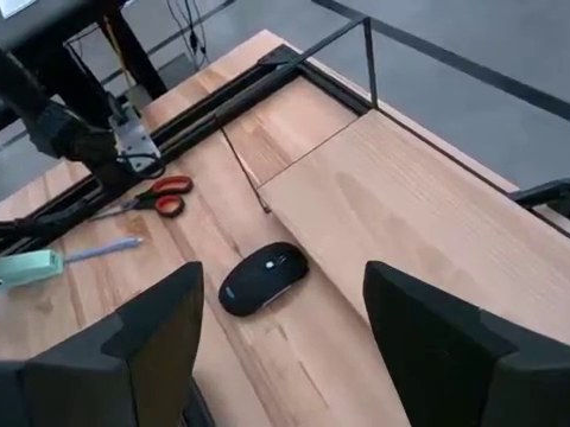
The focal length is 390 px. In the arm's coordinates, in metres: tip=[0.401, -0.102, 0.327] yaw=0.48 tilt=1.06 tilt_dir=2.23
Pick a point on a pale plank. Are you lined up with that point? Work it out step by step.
Pale plank: at (410, 203)
Spot straight below the gripper: below the picture
Error right in the picture: about 0.087 m
Error up in the picture: about 0.226 m
Picture right, in the arm's axes = (cos(yaw), sin(yaw)) = (cos(0.48), sin(0.48)) = (0.887, 0.462)
Picture up, in the arm's axes = (-sin(yaw), cos(yaw)) = (-0.462, 0.887)
Move = error right * picture right + error up * picture up = 0.087 * (0.887, 0.462) + 0.226 * (-0.462, 0.887) = (-0.027, 0.241) m
Target = tip + move = (0.401, -0.102) + (-0.027, 0.241) = (0.374, 0.139) m
Distance to move = sqrt((-0.027)^2 + 0.241^2) = 0.243 m
Lined up (within 0.02 m)? 0.243 >= 0.02, so no
